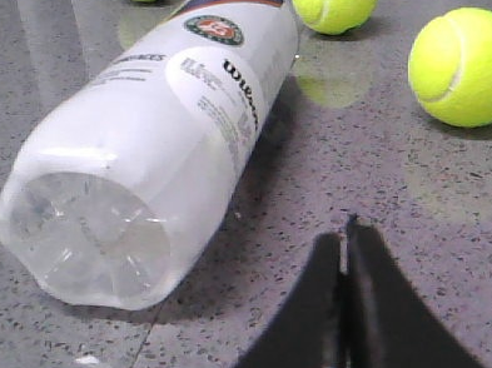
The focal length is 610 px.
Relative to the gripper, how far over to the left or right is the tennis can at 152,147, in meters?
It's 0.065 meters left.

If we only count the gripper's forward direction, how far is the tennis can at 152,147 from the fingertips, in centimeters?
8.9 centimeters forward.

